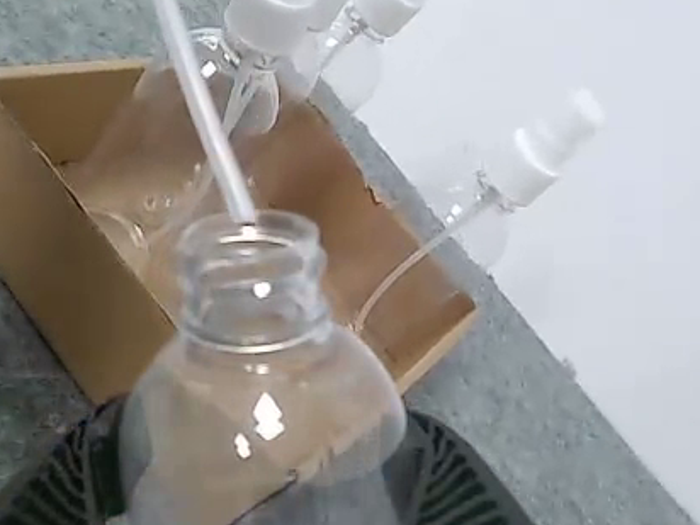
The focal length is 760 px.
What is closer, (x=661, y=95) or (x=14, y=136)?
(x=14, y=136)

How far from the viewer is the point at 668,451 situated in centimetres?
45.4

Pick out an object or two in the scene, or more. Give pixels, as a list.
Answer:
- clear uncapped bottle [257, 417]

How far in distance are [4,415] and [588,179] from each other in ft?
1.10

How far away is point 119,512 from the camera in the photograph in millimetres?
115

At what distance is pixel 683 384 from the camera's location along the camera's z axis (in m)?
0.44

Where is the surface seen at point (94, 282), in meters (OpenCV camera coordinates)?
(-0.076, 0.006, 0.222)

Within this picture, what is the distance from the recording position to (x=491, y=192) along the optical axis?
27.7cm

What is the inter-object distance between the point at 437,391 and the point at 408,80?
0.675 feet

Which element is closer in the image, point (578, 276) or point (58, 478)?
point (58, 478)

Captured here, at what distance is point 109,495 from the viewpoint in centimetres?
11.3

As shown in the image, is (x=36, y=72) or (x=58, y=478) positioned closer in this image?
(x=58, y=478)

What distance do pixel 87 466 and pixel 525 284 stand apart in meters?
0.39

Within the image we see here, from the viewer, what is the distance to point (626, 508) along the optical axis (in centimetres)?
41.5

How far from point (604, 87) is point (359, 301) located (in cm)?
18.8

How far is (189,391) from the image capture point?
0.367ft

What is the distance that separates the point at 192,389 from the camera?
112 mm

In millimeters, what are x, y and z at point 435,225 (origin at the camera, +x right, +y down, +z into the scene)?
(33, -14, 299)
